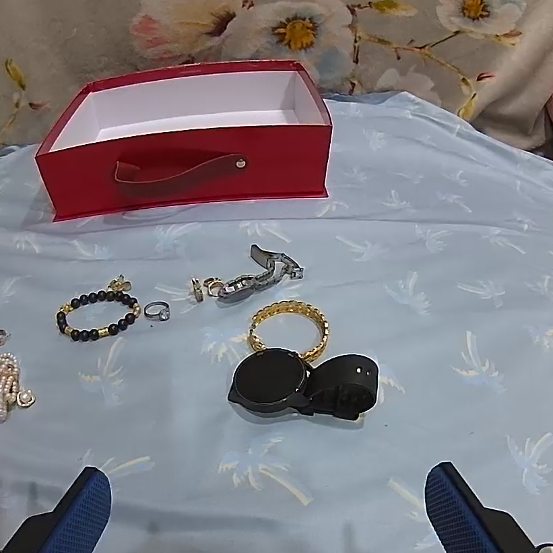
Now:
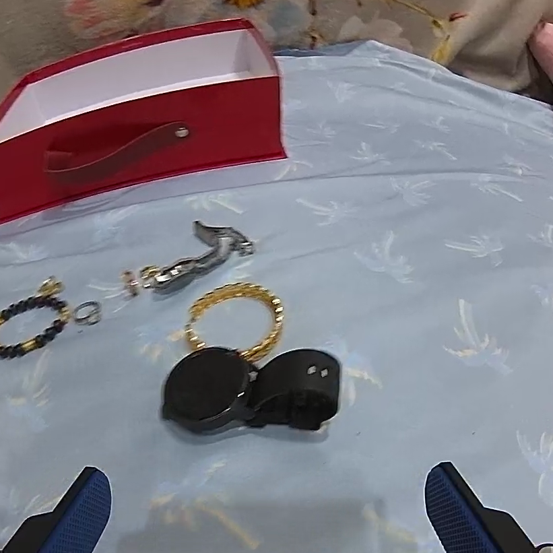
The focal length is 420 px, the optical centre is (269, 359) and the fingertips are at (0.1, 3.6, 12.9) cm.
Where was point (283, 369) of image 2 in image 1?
[333, 370]
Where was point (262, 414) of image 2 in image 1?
[313, 404]
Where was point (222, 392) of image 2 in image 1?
[285, 383]
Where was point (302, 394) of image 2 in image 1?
[346, 390]
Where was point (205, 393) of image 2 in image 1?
[271, 382]
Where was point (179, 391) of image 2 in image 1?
[247, 379]
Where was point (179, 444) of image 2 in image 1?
[244, 422]
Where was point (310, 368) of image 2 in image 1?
[357, 369]
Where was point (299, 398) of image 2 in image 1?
[342, 393]
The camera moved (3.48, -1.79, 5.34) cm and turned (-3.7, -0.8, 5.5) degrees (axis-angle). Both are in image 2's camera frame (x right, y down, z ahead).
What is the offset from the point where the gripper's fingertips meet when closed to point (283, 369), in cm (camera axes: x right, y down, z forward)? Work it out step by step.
Same point in image 1: (333, 370)
Lens distortion: small
Without the rotation = (333, 370) rotated by (3.7, 0.8, -5.5) degrees = (339, 336)
Disparity in x = 339 - 283 = 56 px
Pixels from centre = 339 - 269 = 70 px
Depth = (focal length * move right - pixels from centre * move ahead) / disparity = (420 * 3.48 - 70 * 5.34) / 56 = (1461.6 - 373.8) / 56 = 1087.8 / 56 = 19.4 cm
Right of the camera = (x - centre x) * depth / focal length = (283 - 269) * 19.4 / 420 = 0.6 cm
Down from the camera = (y - centre y) * depth / focal length = (369 - 359) * 19.4 / 420 = 0.5 cm
Offset = (right, down, depth) - fingertips = (0.6, 0.5, 19.4) - (0.1, 3.6, 12.9) = (0.5, -3.1, 6.5) cm
Between the fingers? no
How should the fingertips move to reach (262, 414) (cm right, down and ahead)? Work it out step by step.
Same point in image 1: (313, 404)
Lens distortion: small
Without the rotation = (313, 404) rotated by (3.7, 0.8, -5.5) degrees = (322, 372)
Disparity in x = 322 - 262 = 60 px
Pixels from centre = 322 - 269 = 53 px
Depth = (focal length * move right - pixels from centre * move ahead) / disparity = (420 * 3.48 - 53 * 5.34) / 60 = (1461.6 - 283.02) / 60 = 1178.58 / 60 = 19.6 cm
Right of the camera = (x - centre x) * depth / focal length = (262 - 269) * 19.6 / 420 = -0.3 cm
Down from the camera = (y - centre y) * depth / focal length = (414 - 359) * 19.6 / 420 = 2.6 cm
Offset = (right, down, depth) - fingertips = (-0.3, 2.6, 19.6) - (0.1, 3.6, 12.9) = (-0.4, -1.0, 6.7) cm
Between the fingers? no
